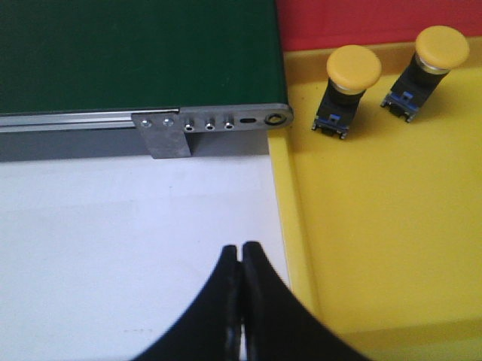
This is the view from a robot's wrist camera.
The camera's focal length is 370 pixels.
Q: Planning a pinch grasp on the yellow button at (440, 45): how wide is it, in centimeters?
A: 3.6 cm
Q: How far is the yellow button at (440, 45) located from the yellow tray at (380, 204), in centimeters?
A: 12.6 cm
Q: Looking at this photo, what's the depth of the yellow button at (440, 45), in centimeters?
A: 26.8 cm
